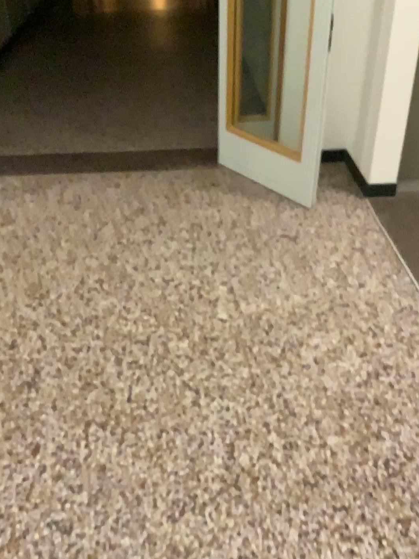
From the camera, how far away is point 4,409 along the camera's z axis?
8.08ft

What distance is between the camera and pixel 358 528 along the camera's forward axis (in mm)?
2011

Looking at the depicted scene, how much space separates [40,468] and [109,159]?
9.18 feet

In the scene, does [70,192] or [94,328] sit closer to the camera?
[94,328]

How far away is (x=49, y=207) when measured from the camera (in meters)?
3.97

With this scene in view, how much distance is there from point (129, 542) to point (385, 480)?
880 mm

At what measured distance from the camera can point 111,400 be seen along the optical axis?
8.23 feet

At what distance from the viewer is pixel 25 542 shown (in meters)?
1.97

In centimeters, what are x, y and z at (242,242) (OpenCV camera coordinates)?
(18, -20, 354)

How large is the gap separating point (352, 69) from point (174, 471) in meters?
2.98

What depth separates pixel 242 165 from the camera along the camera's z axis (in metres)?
4.27

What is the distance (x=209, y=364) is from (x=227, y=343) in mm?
161

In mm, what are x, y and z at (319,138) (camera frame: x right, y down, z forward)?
(677, -864, 3991)

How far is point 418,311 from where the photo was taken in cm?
299

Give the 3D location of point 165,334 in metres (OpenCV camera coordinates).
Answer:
(-0.20, 0.25, 2.86)

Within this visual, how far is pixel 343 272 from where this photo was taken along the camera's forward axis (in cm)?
328

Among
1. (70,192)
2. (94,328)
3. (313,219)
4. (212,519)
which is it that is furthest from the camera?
(70,192)

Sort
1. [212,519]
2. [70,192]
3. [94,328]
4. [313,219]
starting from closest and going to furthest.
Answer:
1. [212,519]
2. [94,328]
3. [313,219]
4. [70,192]

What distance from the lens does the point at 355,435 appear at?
2338 millimetres

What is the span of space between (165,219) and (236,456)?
187 centimetres

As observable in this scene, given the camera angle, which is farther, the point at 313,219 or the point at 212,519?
the point at 313,219

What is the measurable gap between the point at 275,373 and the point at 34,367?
101 centimetres
